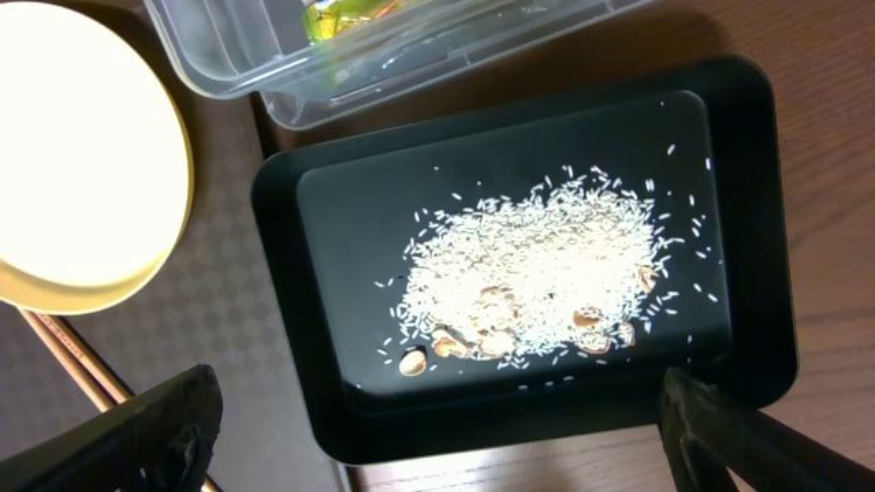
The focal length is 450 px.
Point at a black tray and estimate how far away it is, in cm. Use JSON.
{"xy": [387, 416], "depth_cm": 29.4}
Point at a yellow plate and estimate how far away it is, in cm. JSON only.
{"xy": [96, 151], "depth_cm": 27.9}
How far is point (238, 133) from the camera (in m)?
0.272
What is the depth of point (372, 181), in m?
0.270
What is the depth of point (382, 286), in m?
0.281
